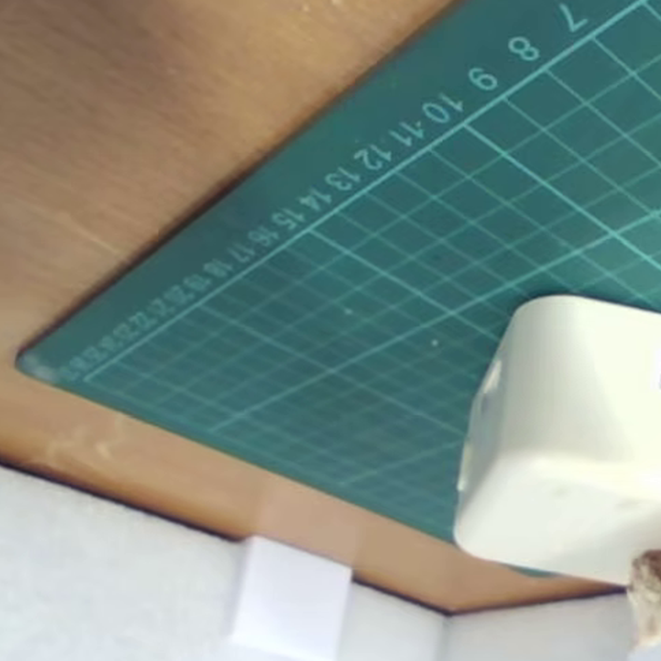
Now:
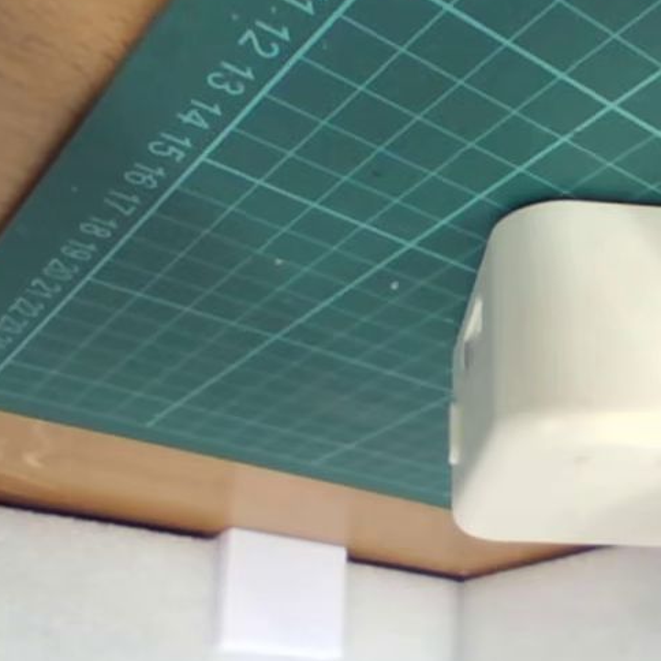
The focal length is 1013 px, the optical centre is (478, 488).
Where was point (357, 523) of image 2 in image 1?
[366, 546]
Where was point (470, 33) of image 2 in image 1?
[518, 173]
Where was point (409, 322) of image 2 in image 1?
[440, 373]
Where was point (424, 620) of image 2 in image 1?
[410, 646]
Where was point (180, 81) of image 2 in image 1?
[306, 175]
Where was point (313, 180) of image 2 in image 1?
[387, 256]
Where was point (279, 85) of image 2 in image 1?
[376, 188]
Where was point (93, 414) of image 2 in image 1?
[168, 415]
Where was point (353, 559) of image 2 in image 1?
[356, 580]
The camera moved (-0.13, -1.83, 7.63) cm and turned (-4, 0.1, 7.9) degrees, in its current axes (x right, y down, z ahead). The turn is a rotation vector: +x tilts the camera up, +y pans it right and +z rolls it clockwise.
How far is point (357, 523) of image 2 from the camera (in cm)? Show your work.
Same point in image 1: (366, 546)
Lens distortion: small
Corrected for the turn = (366, 546) rotated by (4, -0.1, -7.9) degrees = (369, 490)
Disparity in y = 490 − 523 = -33 px
Pixels from centre = 490 − 488 = 2 px
Depth = (focal length × move down − pixels from centre × move ahead) / disparity = (1013 × (-1.83) − 2 × 7.63) / (-33) = (-1853.79 − 15.26) / (-33) = -1869.05 / (-33) = 56.6 cm
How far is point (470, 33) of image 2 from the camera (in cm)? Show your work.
Same point in image 1: (518, 173)
Lens distortion: too large to triangulate
Depth ≈ 20.6 cm
